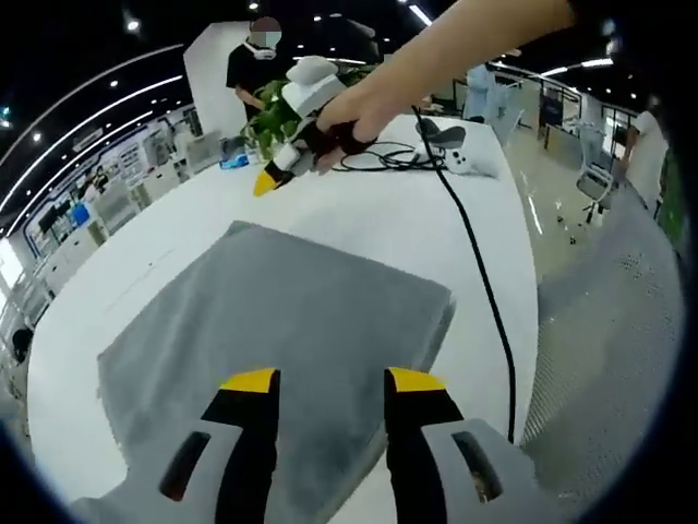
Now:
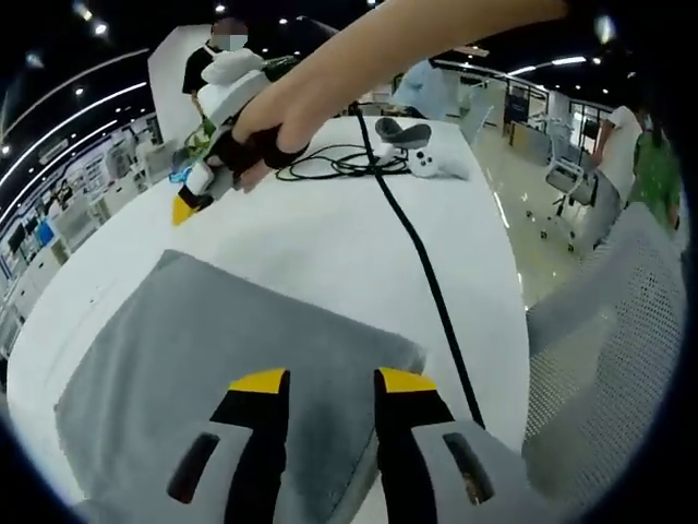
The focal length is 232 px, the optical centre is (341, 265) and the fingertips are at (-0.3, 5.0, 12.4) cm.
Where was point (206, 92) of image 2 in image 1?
[290, 89]
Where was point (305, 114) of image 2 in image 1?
[379, 110]
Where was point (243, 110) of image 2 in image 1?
[326, 105]
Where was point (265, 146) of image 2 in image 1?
[341, 137]
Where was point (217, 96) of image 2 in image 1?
[300, 93]
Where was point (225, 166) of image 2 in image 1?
[309, 149]
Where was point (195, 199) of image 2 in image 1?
[280, 174]
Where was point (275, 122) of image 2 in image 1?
[354, 117]
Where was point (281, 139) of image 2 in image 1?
[357, 131]
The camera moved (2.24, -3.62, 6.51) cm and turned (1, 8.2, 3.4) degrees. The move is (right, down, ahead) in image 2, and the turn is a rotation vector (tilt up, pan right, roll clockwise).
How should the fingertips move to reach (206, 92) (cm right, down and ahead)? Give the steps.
In image 1: (290, 89)
Lens distortion: too large to triangulate
Estimated depth ≈ 14.4 cm
Right of the camera ≈ -12.8 cm
Down from the camera ≈ -16.4 cm
Offset = (right, down, depth) − fingertips = (-12.8, -16.4, 14.4) − (-0.3, 5.0, 12.4) = (-12.5, -21.4, 2.0) cm
If I closed now, would that point be between the fingertips? no
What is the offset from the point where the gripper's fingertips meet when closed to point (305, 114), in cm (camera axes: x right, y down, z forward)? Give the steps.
In image 1: (379, 110)
Lens distortion: too large to triangulate
Estimated depth ≈ 14.6 cm
Right of the camera ≈ -2.7 cm
Down from the camera ≈ -11.4 cm
Offset = (right, down, depth) − fingertips = (-2.7, -11.4, 14.6) − (-0.3, 5.0, 12.4) = (-2.4, -16.4, 2.2) cm
If I closed now, would that point be between the fingertips? no
